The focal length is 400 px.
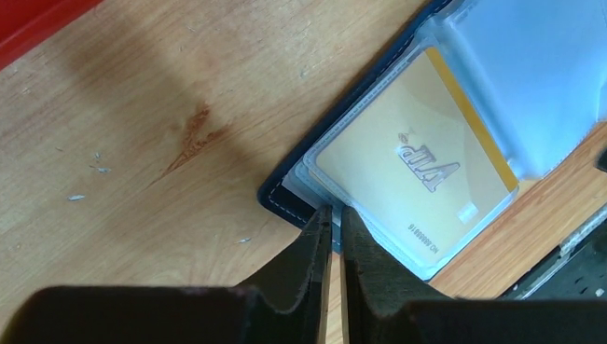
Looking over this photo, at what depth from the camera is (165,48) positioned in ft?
0.353

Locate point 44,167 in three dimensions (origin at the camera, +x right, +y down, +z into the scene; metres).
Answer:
(-0.068, -0.001, 0.111)

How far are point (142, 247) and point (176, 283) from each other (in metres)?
0.020

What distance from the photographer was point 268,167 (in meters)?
0.136

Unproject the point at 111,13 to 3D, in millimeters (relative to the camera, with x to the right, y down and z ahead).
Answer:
(-46, -38, 100)

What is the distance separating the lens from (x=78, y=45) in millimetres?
100

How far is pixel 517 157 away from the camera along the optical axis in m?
0.162

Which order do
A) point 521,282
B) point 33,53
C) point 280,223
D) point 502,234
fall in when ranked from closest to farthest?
point 33,53, point 280,223, point 502,234, point 521,282

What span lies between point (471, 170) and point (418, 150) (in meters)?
0.028

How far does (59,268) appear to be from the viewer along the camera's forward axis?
12.6 centimetres

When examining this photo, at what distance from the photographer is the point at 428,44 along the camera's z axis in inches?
5.11

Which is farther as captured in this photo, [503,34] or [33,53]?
[503,34]

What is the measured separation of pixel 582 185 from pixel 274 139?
0.629 ft

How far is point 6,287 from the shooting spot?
123mm

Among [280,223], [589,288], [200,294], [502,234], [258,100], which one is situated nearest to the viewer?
[200,294]

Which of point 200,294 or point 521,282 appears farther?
point 521,282

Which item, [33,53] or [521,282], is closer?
[33,53]

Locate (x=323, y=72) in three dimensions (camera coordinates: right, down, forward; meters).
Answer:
(0.006, -0.032, 0.127)

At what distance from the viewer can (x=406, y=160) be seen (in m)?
0.146

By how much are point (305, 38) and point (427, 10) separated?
0.043m

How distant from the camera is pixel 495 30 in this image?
133mm

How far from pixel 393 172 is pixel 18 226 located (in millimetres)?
115

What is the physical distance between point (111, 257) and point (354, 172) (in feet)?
0.272
